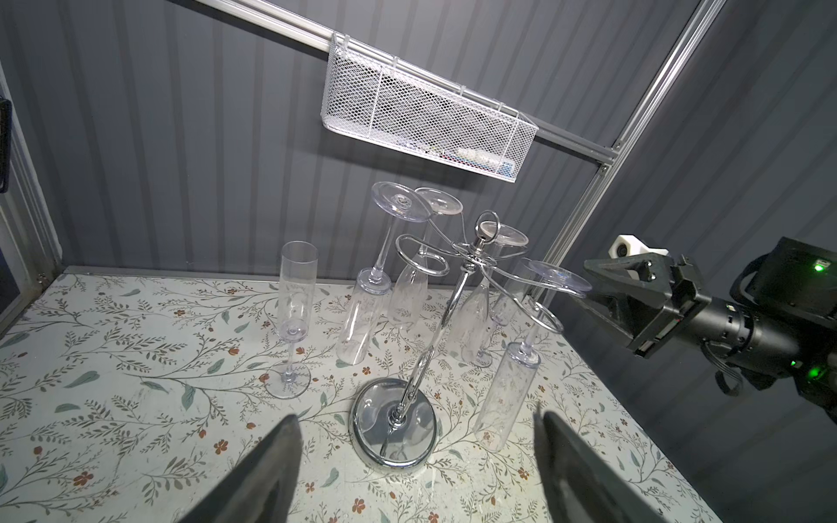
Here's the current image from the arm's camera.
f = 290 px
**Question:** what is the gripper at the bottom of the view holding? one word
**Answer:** nothing

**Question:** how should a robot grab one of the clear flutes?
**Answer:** gently, without squeezing hard

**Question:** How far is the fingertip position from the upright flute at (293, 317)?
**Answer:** 355 millimetres

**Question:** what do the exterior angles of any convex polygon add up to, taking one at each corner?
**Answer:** 360 degrees

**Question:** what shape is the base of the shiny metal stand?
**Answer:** a round disc

